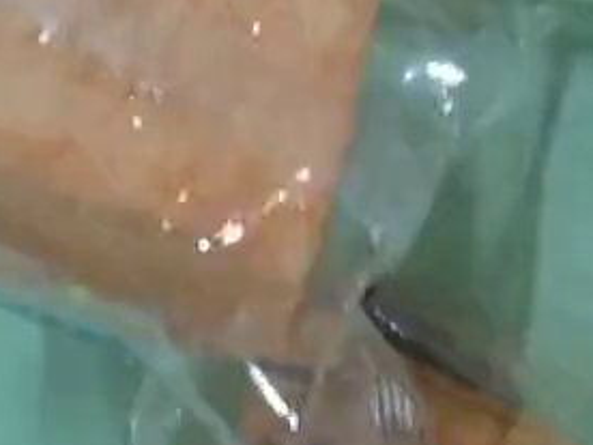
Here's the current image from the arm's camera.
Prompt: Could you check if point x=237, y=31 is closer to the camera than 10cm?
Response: no

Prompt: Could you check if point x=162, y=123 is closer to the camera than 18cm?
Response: yes

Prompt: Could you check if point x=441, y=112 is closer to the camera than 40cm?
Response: yes

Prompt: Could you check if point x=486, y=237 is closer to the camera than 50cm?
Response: yes

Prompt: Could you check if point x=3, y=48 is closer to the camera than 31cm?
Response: yes

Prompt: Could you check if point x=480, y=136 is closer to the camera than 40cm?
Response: yes

